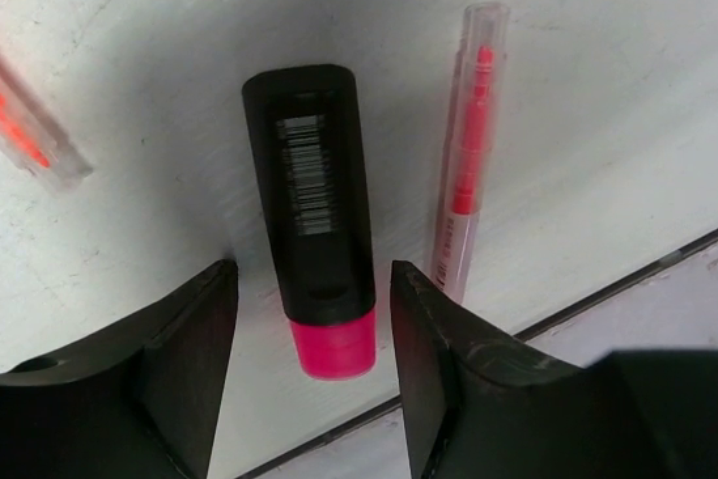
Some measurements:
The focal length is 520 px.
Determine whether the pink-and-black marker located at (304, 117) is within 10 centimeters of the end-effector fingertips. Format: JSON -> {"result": true}
